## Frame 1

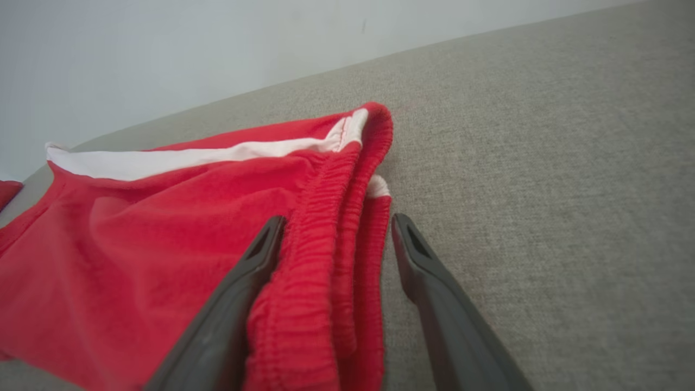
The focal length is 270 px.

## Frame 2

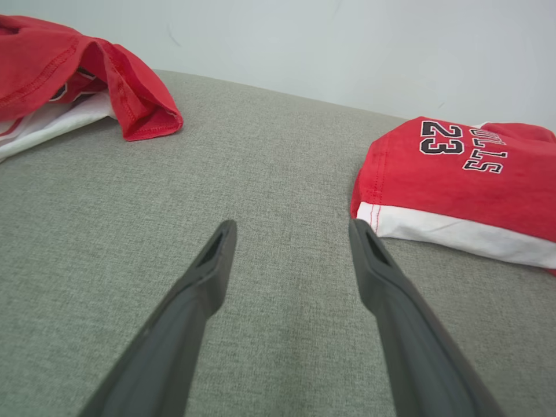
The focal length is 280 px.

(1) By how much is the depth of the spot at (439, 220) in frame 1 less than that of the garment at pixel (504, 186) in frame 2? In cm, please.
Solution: 7.3
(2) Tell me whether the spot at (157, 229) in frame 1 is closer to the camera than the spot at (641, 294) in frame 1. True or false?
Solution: False
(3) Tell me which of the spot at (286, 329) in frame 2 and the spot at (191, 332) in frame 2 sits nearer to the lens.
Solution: spot at (191, 332) in frame 2
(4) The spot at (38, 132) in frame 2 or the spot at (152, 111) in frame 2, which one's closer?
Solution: spot at (38, 132) in frame 2
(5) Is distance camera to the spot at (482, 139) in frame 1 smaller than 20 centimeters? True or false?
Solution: True
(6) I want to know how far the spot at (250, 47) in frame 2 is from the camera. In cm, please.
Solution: 57.1
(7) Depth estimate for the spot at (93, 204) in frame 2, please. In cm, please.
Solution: 19.0
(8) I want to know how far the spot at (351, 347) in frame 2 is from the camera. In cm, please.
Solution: 14.8
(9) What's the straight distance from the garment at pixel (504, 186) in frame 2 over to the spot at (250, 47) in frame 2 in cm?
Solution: 53.3
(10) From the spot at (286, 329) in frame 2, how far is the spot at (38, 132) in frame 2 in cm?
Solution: 23.8
